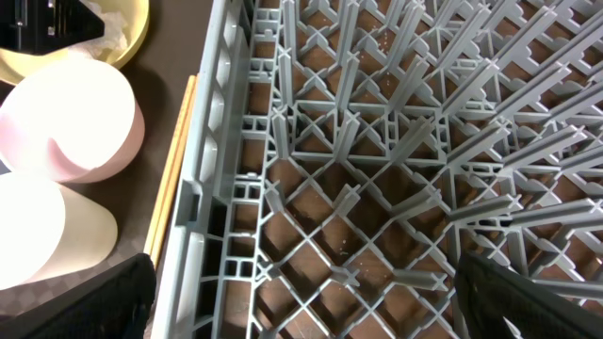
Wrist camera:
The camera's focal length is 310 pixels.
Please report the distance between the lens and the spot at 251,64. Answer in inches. Approximately 12.6 in.
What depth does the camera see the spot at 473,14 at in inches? Approximately 10.0 in.
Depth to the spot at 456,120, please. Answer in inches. Approximately 11.8 in.
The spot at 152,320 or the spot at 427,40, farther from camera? The spot at 427,40.
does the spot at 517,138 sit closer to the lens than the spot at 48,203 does No.
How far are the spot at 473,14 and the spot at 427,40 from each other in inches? Approximately 3.1 in.
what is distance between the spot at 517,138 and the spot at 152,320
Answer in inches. Approximately 14.6 in.
